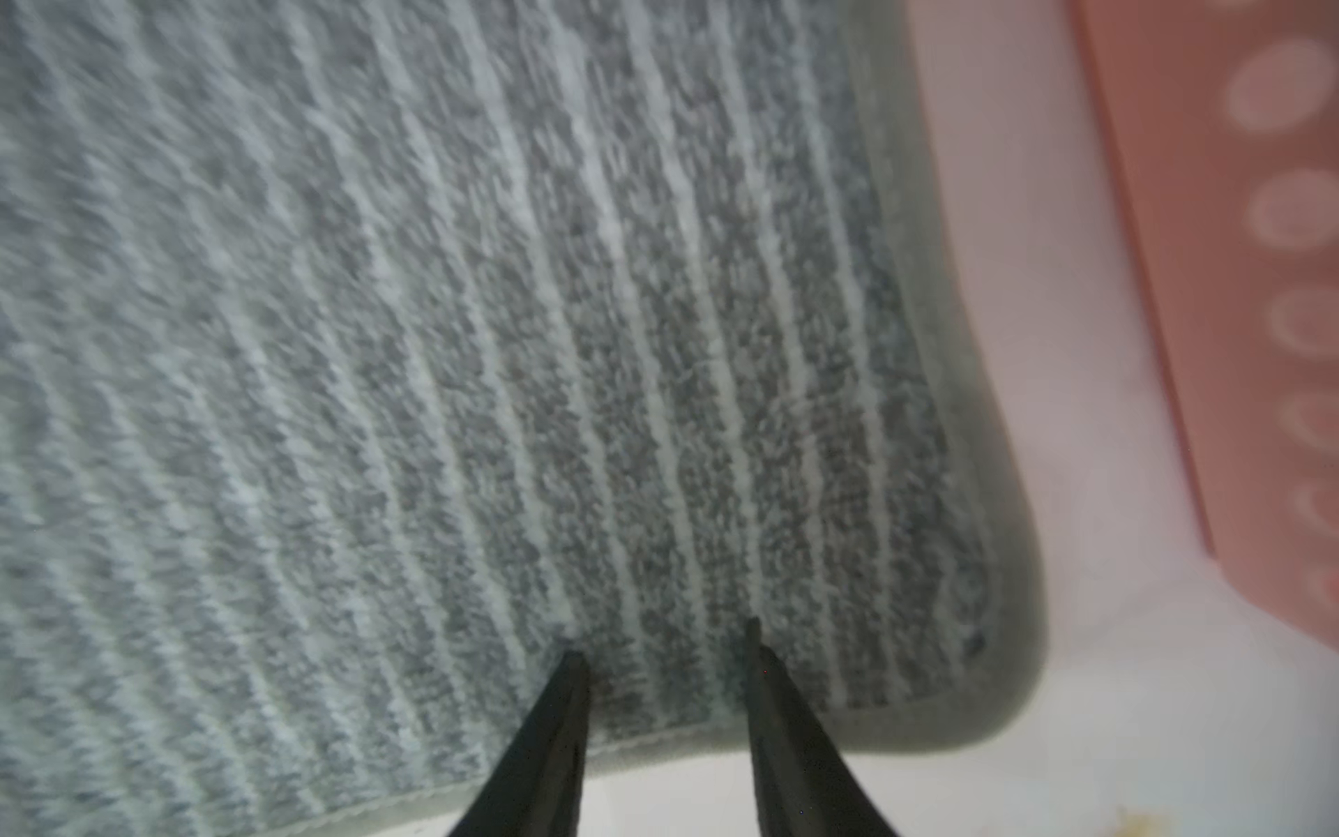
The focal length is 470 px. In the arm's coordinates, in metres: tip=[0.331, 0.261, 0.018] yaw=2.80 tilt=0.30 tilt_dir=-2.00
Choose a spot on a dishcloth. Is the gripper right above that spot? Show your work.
Dishcloth: at (508, 326)
Where the gripper would land: (665, 667)
Error right in the picture ≈ -0.028 m
Error up in the picture ≈ 0.065 m
Picture right, in the arm's axes = (cos(yaw), sin(yaw)) = (cos(2.80), sin(2.80)) = (-0.942, 0.335)
Picture up, in the arm's axes = (-sin(yaw), cos(yaw)) = (-0.335, -0.942)
Move = error right × picture right + error up × picture up = -0.028 × (-0.942, 0.335) + 0.065 × (-0.335, -0.942) = (0.005, -0.071) m
Target = tip + move = (0.331, 0.261) + (0.005, -0.071) = (0.336, 0.190) m
Distance to move = √(0.005² + (-0.071)²) = 0.071 m
Lined up (within 0.02 m)? 0.071 ≥ 0.02, so no
